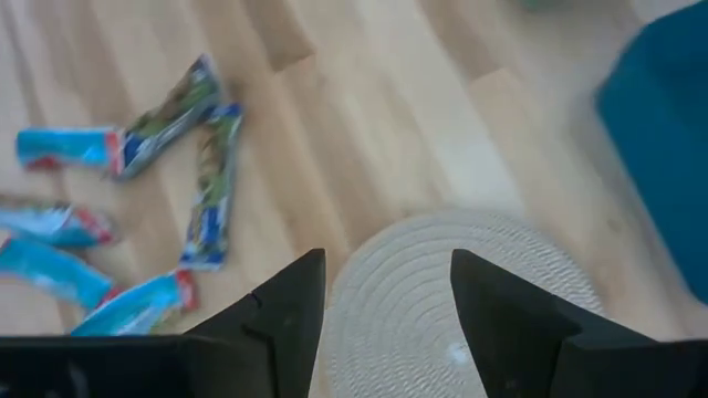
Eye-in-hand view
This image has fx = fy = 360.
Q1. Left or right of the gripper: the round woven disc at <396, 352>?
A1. right

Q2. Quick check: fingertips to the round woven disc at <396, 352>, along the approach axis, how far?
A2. The round woven disc at <396, 352> is 4.1 in ahead.

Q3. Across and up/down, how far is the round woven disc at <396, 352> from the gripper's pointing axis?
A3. To center the round woven disc at <396, 352> on the tool axis, the gripper moves 0.7 in right and 5.2 in down.

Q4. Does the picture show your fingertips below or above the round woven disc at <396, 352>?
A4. In the picture, the fingertips are above the round woven disc at <396, 352>.

